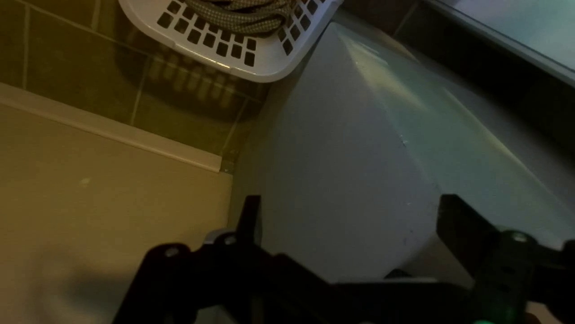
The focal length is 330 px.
1. Going by depth from the camera, is the spot at 278,130 the nearer one relative to the spot at 112,100?
A. Yes
B. No
A.
2. From where this photo was taken, how far away is the spot at 179,86?
A. 104.9 centimeters
B. 68.1 centimeters
C. 28.7 centimeters
D. 44.2 centimeters
A.
3. What's the depth of the spot at 441,202 in this frame?
A. 15.6 centimeters
B. 9.5 centimeters
A.
4. How far back from the lens is the spot at 524,204?
A. 15.7 centimeters
B. 34.2 centimeters
C. 7.2 centimeters
B.
